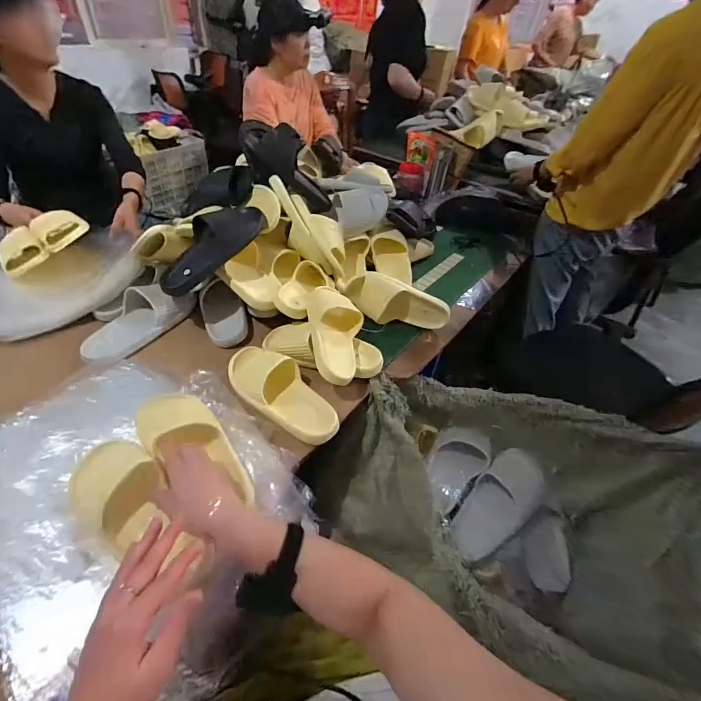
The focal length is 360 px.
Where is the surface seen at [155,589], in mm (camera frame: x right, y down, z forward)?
(-179, 217, 329)

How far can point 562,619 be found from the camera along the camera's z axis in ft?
2.519

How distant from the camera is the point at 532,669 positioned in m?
0.539

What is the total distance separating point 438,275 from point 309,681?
0.987 meters

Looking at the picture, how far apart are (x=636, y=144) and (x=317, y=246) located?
89.4 cm

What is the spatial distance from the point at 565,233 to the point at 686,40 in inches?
20.36

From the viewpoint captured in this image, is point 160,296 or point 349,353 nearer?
point 349,353

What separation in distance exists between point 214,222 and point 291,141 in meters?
0.321

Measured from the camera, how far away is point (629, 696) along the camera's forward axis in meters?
0.488

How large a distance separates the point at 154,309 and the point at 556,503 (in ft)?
3.269

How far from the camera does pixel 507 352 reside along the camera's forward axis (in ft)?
5.423

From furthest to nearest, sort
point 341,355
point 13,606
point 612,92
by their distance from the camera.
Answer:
point 612,92 → point 341,355 → point 13,606

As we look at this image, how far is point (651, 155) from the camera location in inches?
38.34

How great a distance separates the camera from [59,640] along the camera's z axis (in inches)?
15.34

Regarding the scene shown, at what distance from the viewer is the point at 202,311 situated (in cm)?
83.5

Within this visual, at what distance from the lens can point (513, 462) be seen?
0.918m

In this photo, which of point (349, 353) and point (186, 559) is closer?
point (186, 559)

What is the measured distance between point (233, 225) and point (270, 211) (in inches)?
4.55

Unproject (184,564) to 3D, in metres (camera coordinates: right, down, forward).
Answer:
(-0.164, 0.210, 0.355)

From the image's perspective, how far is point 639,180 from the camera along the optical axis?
3.382 ft

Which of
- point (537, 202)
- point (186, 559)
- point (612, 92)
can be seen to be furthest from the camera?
point (537, 202)

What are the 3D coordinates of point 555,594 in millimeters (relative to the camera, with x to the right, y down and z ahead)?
(421, 501, 785)
